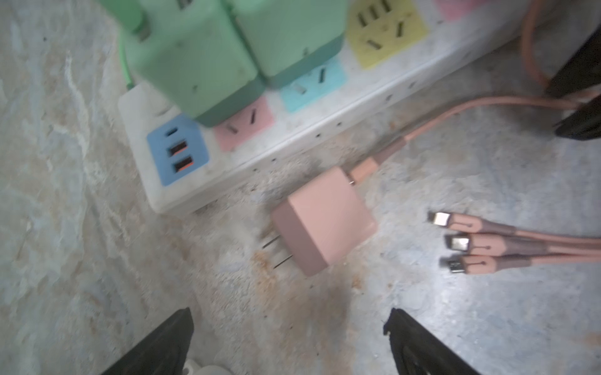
[request] If the white power strip at column 462, row 39 were pushed directly away from the centre of the photo, which way would it move in the image, right or left?
[reply] right
[request] Does the left side of the frame lie nearer to the white power strip at column 462, row 39 than the right side does?
[reply] no
[request] Would the long power strip at column 380, row 68 have a bigger row number than the plug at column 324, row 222 in an image array where row 0 is the top?
[reply] no
